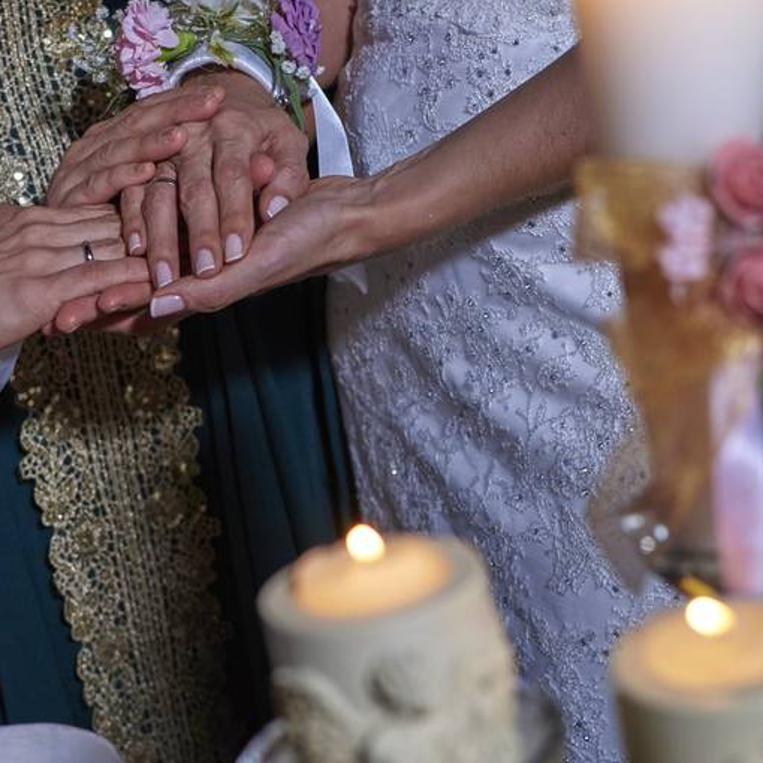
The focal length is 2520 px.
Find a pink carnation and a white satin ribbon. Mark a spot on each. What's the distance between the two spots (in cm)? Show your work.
Pink carnation: at (144, 45), depth ≈ 129.1 cm
White satin ribbon: at (322, 121), depth ≈ 128.1 cm
Gap across the image ≈ 9.9 cm
Depth gap = 129.1 − 128.1 = 1.0 cm
Total distance = √(gap across the image² + depth gap²) = √(9.9² + 1.0²) = 10.0 cm
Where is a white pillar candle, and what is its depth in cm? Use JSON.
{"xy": [688, 20], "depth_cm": 73.6}
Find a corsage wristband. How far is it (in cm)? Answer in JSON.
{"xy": [225, 44], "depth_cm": 130.8}
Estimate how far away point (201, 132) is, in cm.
124.7
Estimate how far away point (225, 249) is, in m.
1.180
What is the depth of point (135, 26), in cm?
129.1
